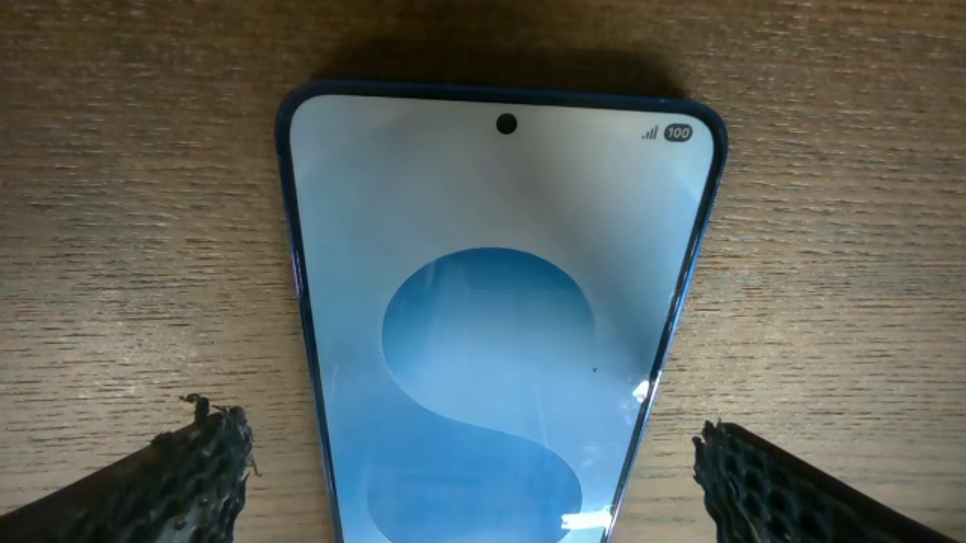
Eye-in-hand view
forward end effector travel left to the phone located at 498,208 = 1.3 centimetres.
